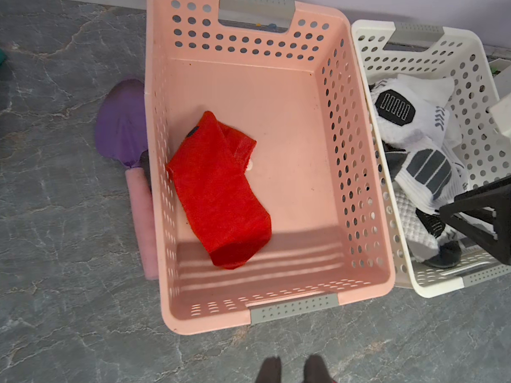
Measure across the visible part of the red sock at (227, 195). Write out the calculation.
Physical size ≈ 14.4 cm
Opposite edges: (197, 124), (252, 255)
Apparent size = sqrt((252 - 197)^2 + (255 - 124)^2) = 142 px
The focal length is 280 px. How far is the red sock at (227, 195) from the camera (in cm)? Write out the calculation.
Distance from the camera = focal length * physical size / apparent size = 280 * 14.4 / 142 = 28.4 cm
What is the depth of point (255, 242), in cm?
31.8
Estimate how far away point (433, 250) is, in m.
0.342
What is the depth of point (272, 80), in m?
0.369
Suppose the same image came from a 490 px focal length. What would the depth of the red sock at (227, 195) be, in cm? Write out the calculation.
Distance from the camera = focal length * physical size / apparent size = 490 * 14.4 / 142 = 49.7 cm
